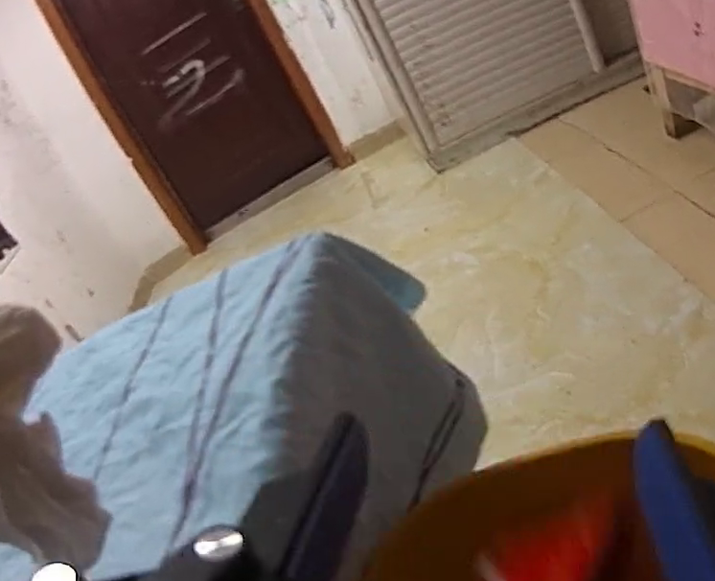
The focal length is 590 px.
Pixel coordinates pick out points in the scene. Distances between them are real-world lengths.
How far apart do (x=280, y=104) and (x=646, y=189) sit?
1754mm

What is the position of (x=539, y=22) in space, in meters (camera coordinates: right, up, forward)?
(0.620, 0.986, 1.923)

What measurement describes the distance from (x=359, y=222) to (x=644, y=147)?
1051 millimetres

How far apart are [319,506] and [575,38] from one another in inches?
88.96

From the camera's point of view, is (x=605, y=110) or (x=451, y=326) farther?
(x=605, y=110)

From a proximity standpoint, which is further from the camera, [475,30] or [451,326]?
[475,30]

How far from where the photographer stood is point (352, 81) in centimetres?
257.3

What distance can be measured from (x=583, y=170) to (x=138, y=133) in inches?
78.42

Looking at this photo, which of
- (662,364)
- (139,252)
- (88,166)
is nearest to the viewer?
(662,364)

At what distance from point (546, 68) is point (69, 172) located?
7.159 ft

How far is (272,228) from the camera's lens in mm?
2584

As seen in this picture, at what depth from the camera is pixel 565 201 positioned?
5.335 feet

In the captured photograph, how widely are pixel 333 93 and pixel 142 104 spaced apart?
905 millimetres

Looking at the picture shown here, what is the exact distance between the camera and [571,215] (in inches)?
61.14

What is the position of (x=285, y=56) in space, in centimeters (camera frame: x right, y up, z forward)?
(-35.6, 101.6, 245.5)

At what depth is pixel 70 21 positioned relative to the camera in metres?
2.294

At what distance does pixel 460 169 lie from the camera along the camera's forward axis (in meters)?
2.122

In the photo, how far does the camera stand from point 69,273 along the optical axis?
2.241 m

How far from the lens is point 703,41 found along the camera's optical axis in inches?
46.17

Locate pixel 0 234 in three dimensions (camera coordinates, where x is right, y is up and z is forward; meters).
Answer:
(-1.342, 0.197, 1.886)

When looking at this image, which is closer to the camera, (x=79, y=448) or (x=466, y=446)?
(x=79, y=448)

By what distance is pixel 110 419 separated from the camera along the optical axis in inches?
12.18

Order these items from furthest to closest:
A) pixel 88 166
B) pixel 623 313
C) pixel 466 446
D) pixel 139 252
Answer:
pixel 139 252, pixel 88 166, pixel 623 313, pixel 466 446
